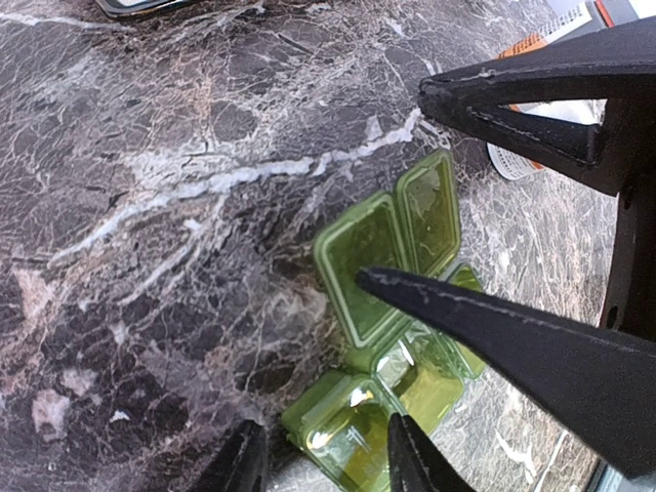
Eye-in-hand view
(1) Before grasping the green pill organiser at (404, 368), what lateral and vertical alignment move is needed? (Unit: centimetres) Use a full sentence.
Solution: Getting the TCP in line with the green pill organiser at (404, 368) takes 2.6 cm right and 0.5 cm up.
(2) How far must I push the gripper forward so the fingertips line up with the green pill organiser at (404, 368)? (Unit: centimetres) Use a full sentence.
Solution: The gripper's remaining advance to be level with the green pill organiser at (404, 368) is 2.2 cm.
